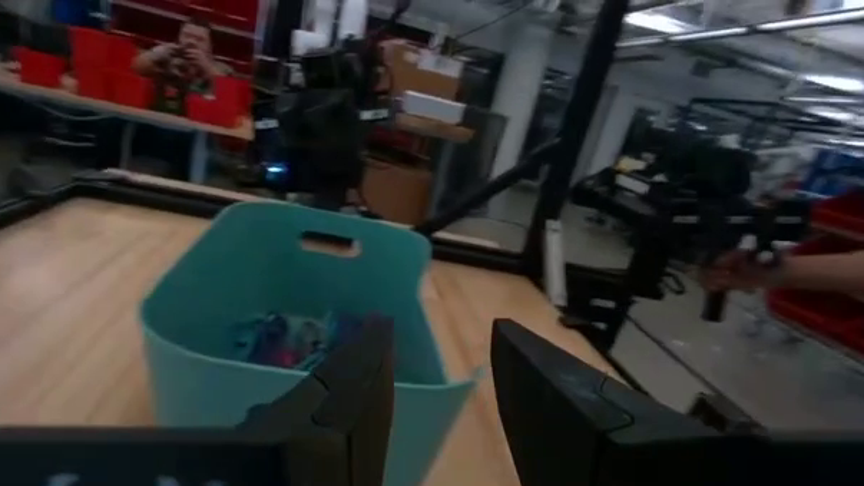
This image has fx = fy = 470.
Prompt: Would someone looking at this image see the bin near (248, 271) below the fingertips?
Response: No.

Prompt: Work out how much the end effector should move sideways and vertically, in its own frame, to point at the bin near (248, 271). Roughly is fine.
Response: Shift 16 centimeters to the left and 10 centimeters down.

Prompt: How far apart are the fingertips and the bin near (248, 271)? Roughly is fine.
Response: 35 centimeters, roughly.

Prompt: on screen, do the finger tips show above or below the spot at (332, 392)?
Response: The finger tips appear above the spot at (332, 392) in the frame.

